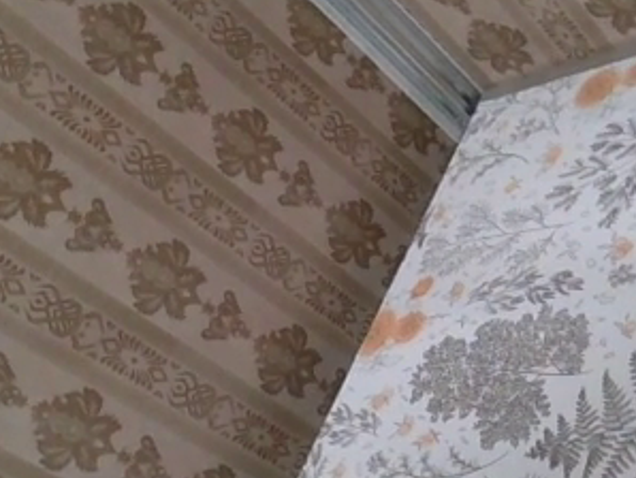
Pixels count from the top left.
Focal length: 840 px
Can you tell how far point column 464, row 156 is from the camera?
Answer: ~0.768 m.
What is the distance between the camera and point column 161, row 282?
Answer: ~0.699 m.
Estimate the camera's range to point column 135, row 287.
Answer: ~0.687 m.
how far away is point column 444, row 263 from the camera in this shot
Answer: ~0.687 m.
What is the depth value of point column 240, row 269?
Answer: ~0.740 m.
